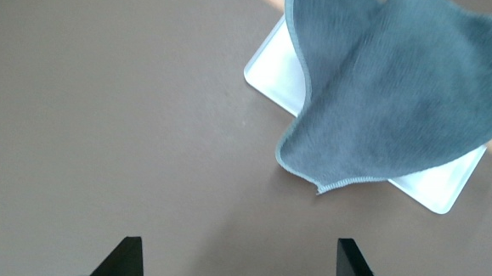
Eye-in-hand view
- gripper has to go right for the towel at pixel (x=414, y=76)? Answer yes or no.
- Yes.
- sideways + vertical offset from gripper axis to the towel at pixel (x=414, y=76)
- 4.0 inches right and 3.4 inches up.
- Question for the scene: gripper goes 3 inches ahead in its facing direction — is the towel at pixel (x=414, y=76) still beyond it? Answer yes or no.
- No.
